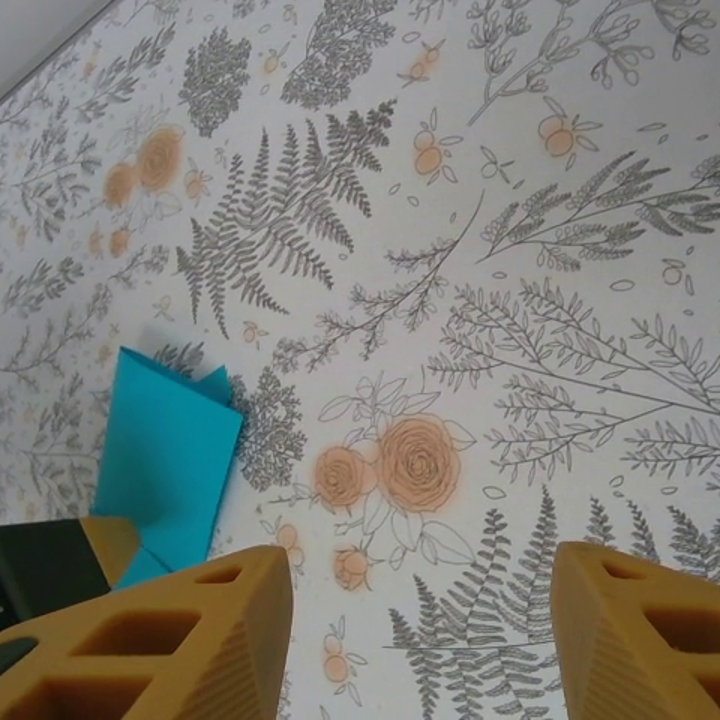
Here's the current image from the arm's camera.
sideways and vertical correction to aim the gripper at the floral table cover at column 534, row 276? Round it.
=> 4cm right and 0cm up should do it.
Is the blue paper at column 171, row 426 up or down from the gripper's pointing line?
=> The gripper should go down.
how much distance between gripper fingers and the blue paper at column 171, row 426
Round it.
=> About 25cm.
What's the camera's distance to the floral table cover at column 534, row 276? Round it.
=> It's roughly 23cm from the lens.
